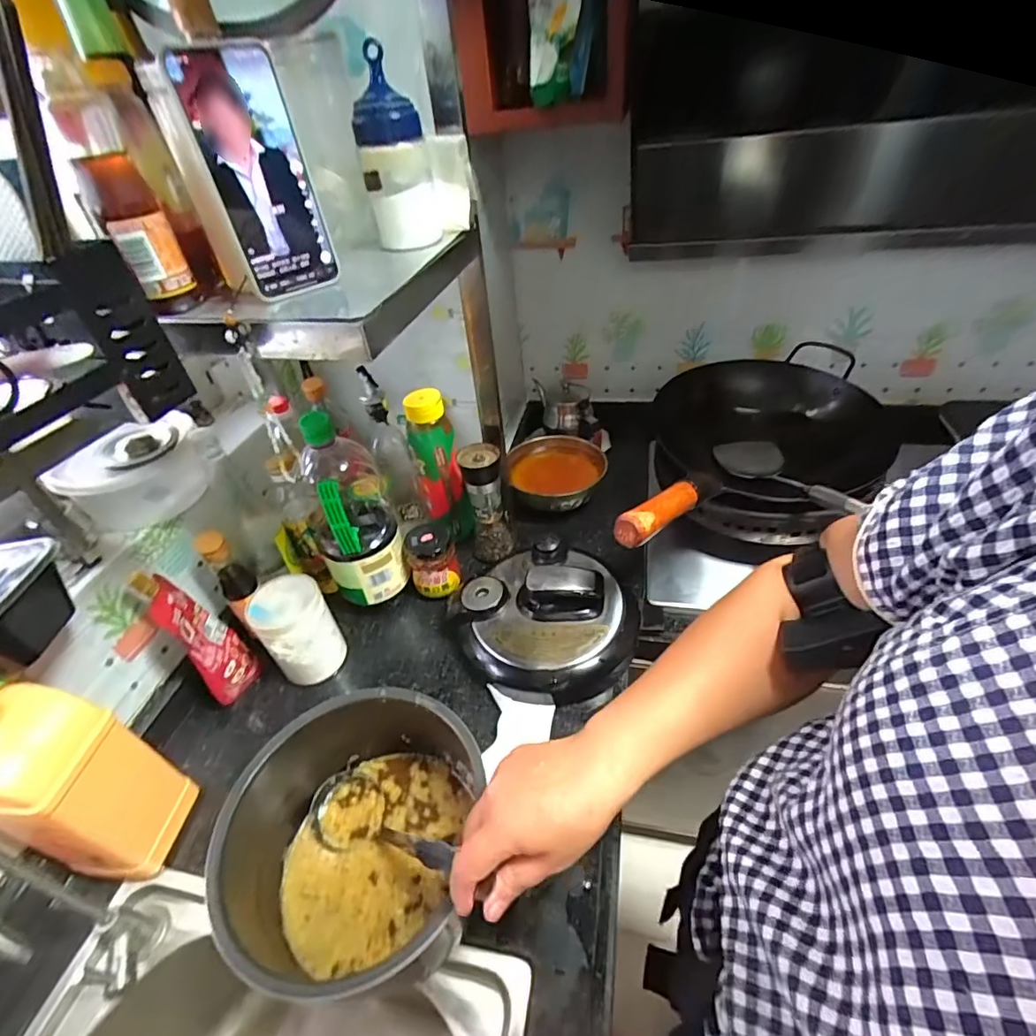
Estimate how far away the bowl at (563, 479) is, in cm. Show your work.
Endpoints: (506, 474), (605, 474)
Physical size ~ 17.0 cm
Size in the image = 605 - 506 = 99 px
Focal length ~ 520 px
Distance = focal length * physical size / size in the image = 520 * 17.0 / 99 = 89.3 cm
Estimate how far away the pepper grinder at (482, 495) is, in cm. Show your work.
Endpoints: (476, 443), (499, 562)
Physical size ~ 17.9 cm
Size in the image = sqrt((499 - 476)**2 + (562 - 443)**2) = 121 px
Distance = focal length * physical size / size in the image = 520 * 17.9 / 121 = 76.9 cm
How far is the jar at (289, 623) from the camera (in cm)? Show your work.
Endpoints: (269, 579), (324, 681)
Physical size ~ 14.6 cm
Size in the image = sqrt((324 - 269)**2 + (681 - 579)**2) = 116 px
Distance = focal length * physical size / size in the image = 520 * 14.6 / 116 = 65.4 cm
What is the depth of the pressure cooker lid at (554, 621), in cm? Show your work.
Endpoints: (474, 674), (620, 584)
Physical size ~ 22.0 cm
Size in the image = sqrt((620 - 474)**2 + (674 - 584)**2) = 172 px
Distance = focal length * physical size / size in the image = 520 * 22.0 / 172 = 66.5 cm
